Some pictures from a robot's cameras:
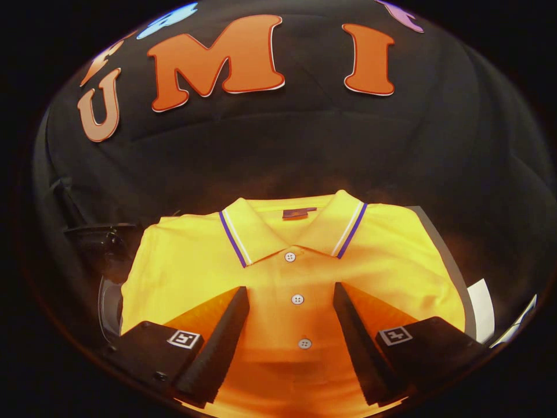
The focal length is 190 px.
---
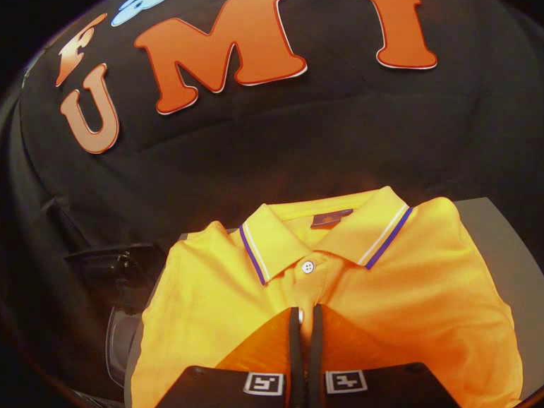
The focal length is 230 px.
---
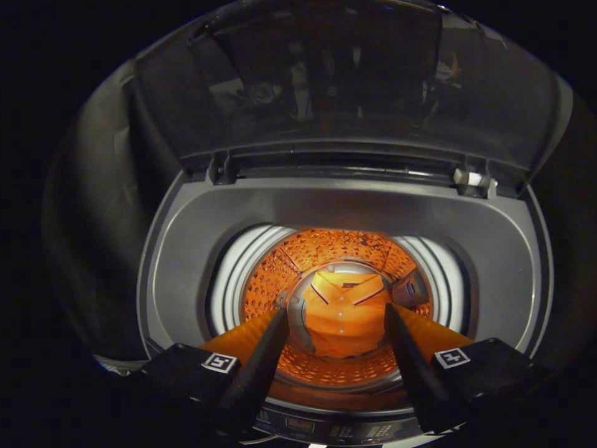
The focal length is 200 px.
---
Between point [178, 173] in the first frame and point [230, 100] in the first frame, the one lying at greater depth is point [178, 173] in the first frame.
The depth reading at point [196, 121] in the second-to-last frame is 21.6 inches.
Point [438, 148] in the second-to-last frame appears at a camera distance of 20.1 inches.
